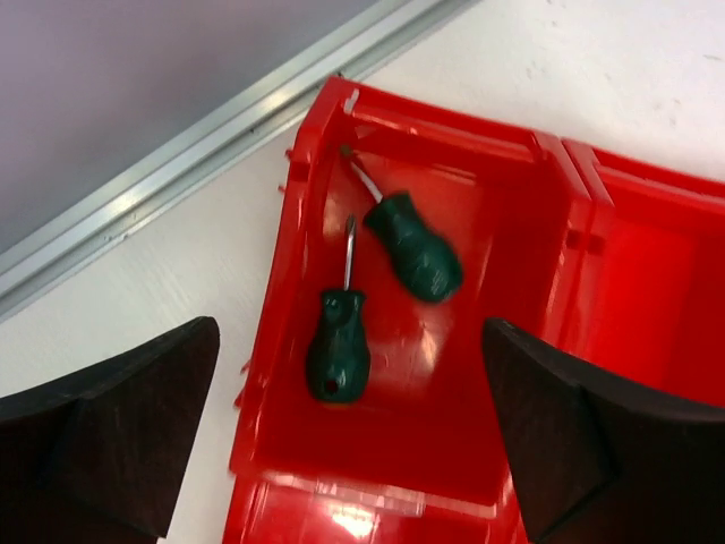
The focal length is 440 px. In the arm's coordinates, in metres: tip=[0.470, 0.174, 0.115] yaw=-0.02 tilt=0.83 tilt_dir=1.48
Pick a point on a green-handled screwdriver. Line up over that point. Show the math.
Green-handled screwdriver: pixel (338, 354)
Going straight down, the gripper lands at: (342, 303)
Offset right in the picture ≈ -0.003 m
Offset up in the picture ≈ -0.024 m
Picture right, in the arm's axes = (cos(yaw), sin(yaw)) = (cos(-0.02), sin(-0.02)) = (1.000, -0.020)
Picture up, in the arm's axes = (-sin(yaw), cos(yaw)) = (0.020, 1.000)
Move = offset right × picture right + offset up × picture up = -0.003 × (1.000, -0.020) + (-0.024) × (0.020, 1.000) = (-0.003, -0.024) m
Target = tip + move = (0.470, 0.174) + (-0.003, -0.024) = (0.467, 0.150) m
Distance to move = √((-0.003)² + (-0.024)²) = 0.024 m
Already lined up (within 0.02 m)? 0.024 ≥ 0.02, so no
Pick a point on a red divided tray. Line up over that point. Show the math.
Red divided tray: pixel (587, 249)
Going straight down, the gripper lands at: (342, 303)
Offset right in the picture ≈ 0.096 m
Offset up in the picture ≈ 0.025 m
Picture right, in the arm's axes = (cos(yaw), sin(yaw)) = (cos(-0.02), sin(-0.02)) = (1.000, -0.020)
Picture up, in the arm's axes = (-sin(yaw), cos(yaw)) = (0.020, 1.000)
Move = offset right × picture right + offset up × picture up = 0.096 × (1.000, -0.020) + 0.025 × (0.020, 1.000) = (0.097, 0.023) m
Target = tip + move = (0.470, 0.174) + (0.097, 0.023) = (0.567, 0.197) m
Distance to move = √(0.097² + 0.023²) = 0.100 m
Already lined up (within 0.02 m)? 0.100 ≥ 0.02, so no
